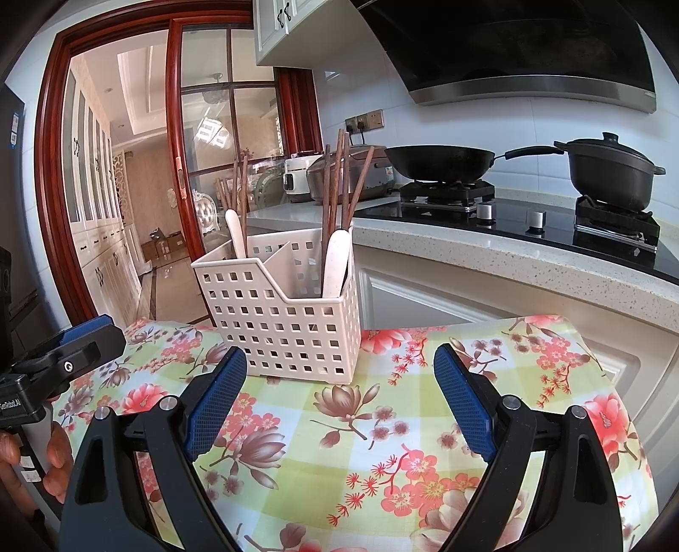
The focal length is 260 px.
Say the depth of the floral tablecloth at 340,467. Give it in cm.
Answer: Its depth is about 17 centimeters.
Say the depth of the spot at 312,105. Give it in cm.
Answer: Its depth is about 129 centimeters.
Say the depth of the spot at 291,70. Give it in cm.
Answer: Its depth is about 120 centimeters.
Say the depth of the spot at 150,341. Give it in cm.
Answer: Its depth is about 37 centimeters.
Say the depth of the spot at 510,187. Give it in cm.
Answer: Its depth is about 72 centimeters.
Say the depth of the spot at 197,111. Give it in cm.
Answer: Its depth is about 101 centimeters.
